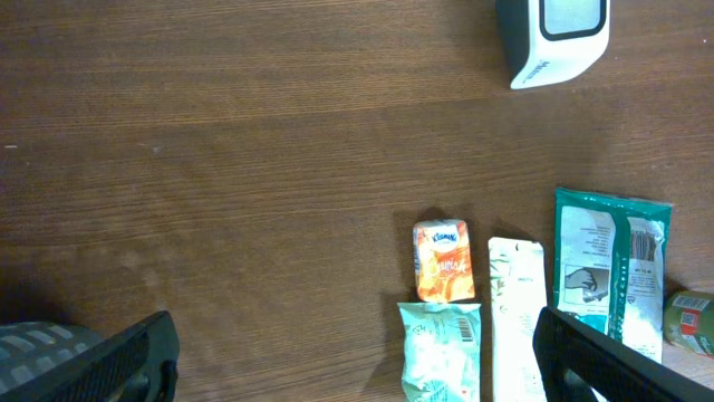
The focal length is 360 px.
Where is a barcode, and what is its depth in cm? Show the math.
Pixel: (643, 241)
Opposite edges: (643, 231), (643, 259)
Size in pixels = 259 - 231 = 28 px
True size: about 3.0 cm
Depth = focal length * true size / size in pixels = 360 * 3.0 / 28 = 38.6 cm
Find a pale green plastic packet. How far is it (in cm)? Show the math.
Pixel: (442, 325)
Opposite edges: (405, 352), (479, 352)
Size in pixels = 479 - 405 = 74 px
True size: about 6.9 cm
Depth = focal length * true size / size in pixels = 360 * 6.9 / 74 = 33.6 cm
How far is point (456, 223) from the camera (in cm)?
35.7
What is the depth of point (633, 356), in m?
0.07
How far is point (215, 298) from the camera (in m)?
0.34
